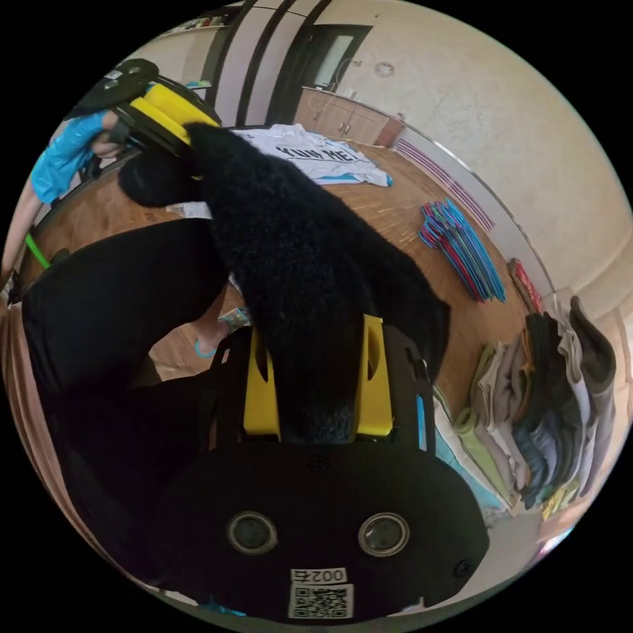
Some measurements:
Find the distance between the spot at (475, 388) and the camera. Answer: 0.300 meters
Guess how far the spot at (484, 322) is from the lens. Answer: 0.466 meters
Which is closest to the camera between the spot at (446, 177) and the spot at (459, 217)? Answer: The spot at (459, 217)
